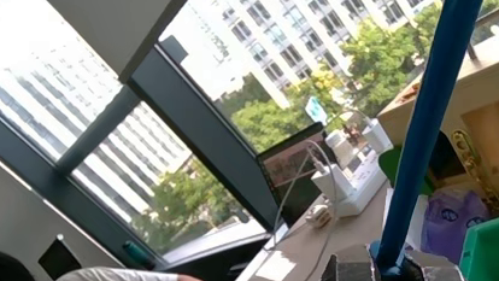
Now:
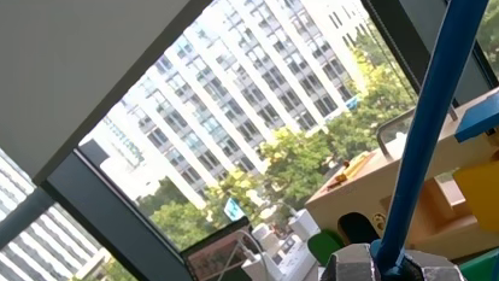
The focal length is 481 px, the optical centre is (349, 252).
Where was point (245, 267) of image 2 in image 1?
[314, 178]
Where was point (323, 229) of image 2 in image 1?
[395, 145]
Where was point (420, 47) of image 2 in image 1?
out of view
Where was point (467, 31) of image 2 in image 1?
on the gripper
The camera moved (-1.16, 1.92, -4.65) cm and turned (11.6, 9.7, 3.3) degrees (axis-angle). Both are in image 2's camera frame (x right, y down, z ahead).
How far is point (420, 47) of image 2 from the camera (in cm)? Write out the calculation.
Same point in image 1: out of view, so can't triangulate
Depth ~ 92.4 cm
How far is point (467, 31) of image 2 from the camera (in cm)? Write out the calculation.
Same point in image 1: it moves with the camera, so can't triangulate
Depth ~ 7.3 cm
